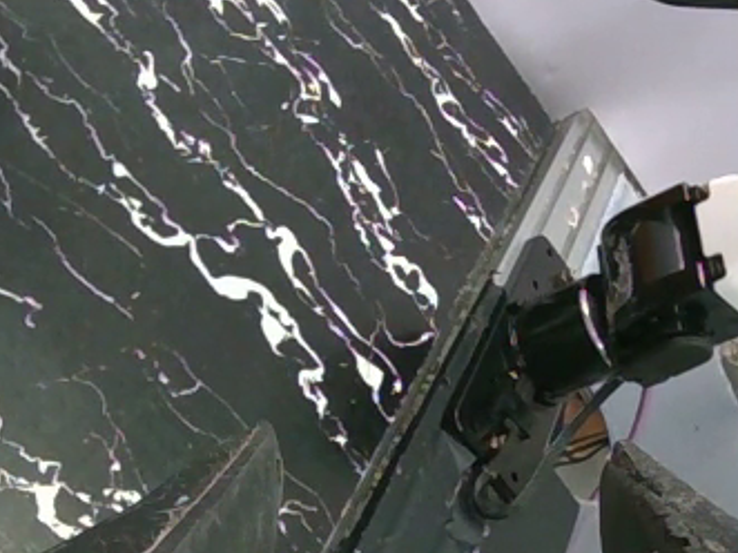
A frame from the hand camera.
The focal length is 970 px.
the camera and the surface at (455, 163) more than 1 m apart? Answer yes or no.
No.

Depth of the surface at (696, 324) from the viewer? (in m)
0.501 m.

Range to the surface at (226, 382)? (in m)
0.417 m.

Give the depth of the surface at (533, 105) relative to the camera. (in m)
0.747 m.

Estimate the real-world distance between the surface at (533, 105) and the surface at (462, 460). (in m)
0.338 m.

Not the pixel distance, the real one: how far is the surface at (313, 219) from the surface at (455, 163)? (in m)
0.157 m.

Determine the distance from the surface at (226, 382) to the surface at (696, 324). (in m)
0.250 m.

